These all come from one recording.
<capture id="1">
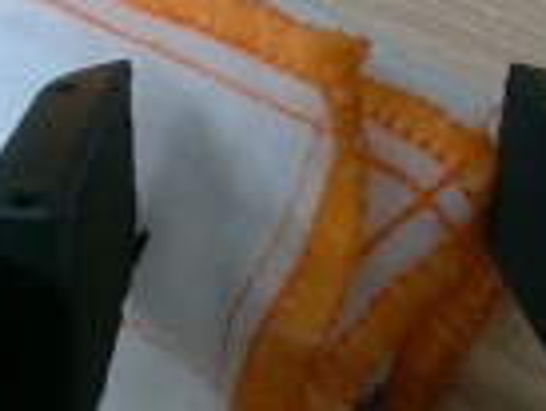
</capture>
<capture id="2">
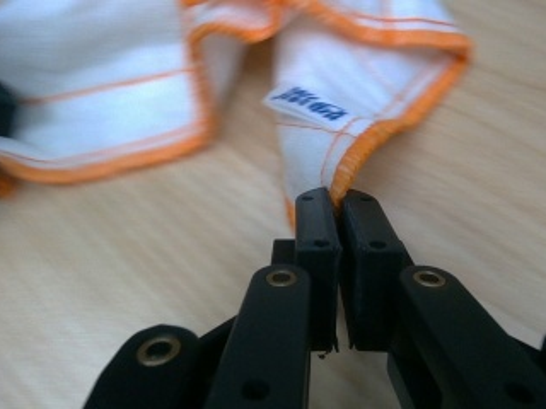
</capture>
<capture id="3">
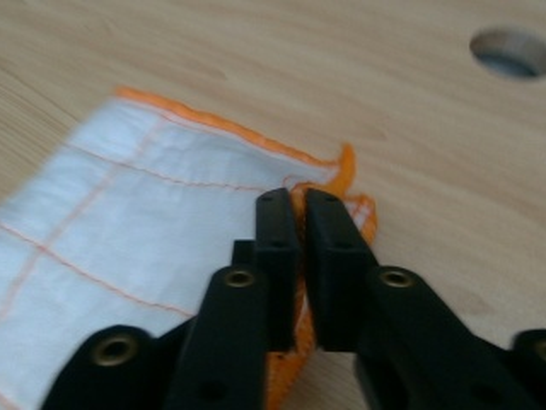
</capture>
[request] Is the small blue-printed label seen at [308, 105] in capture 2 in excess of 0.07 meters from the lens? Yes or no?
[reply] yes
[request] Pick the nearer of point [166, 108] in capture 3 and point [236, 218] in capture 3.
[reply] point [236, 218] in capture 3
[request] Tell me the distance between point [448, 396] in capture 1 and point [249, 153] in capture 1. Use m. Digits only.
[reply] 0.051
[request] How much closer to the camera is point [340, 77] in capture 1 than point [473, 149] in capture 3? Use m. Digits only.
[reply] 0.099
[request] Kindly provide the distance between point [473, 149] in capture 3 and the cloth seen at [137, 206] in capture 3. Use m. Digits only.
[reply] 0.162
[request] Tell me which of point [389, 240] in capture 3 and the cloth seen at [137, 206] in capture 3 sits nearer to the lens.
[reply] cloth seen at [137, 206] in capture 3
